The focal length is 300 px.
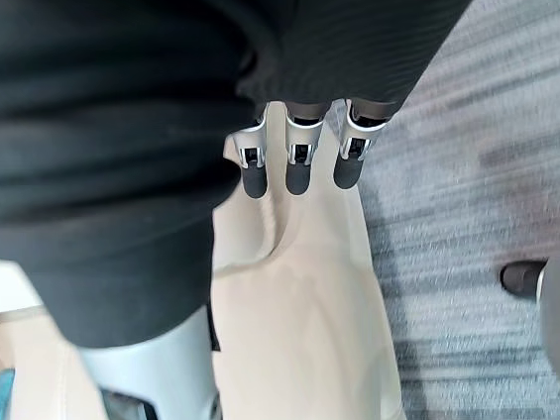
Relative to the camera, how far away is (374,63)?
7.2cm

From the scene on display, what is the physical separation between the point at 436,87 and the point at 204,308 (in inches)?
25.01

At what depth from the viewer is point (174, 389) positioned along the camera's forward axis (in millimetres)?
64

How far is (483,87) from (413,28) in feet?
1.955

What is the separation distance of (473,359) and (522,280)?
0.491 feet

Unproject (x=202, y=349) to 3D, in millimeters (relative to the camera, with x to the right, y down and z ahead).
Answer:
(-18, 32, 67)

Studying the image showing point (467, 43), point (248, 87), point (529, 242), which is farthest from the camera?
point (467, 43)

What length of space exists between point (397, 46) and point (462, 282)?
1.782ft

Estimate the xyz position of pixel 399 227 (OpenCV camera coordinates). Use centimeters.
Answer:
(22.3, 3.3, 55.8)

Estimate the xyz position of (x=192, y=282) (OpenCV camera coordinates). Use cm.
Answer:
(-1.8, 1.5, 6.2)

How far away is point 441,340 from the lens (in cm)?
51.1

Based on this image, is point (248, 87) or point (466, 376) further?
point (466, 376)

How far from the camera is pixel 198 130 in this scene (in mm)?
52

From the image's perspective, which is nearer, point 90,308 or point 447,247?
point 90,308

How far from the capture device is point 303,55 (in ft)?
0.216

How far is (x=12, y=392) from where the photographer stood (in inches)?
16.20

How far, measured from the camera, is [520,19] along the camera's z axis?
51.7 cm

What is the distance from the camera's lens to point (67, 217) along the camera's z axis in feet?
0.153

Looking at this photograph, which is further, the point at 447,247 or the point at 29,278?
the point at 447,247

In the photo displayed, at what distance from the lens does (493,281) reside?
48.6cm

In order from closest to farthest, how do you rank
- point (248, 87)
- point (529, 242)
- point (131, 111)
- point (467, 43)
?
point (131, 111) < point (248, 87) < point (529, 242) < point (467, 43)

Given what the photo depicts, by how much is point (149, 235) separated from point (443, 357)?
0.599 m

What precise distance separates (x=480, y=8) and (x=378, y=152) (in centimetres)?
31.1
